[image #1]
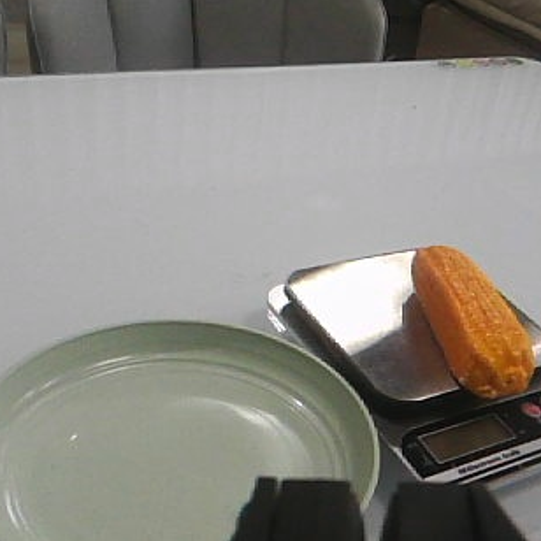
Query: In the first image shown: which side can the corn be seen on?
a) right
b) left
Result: a
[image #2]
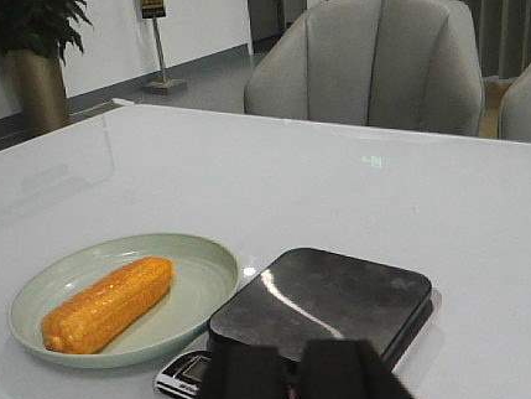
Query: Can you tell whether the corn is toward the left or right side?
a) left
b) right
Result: a
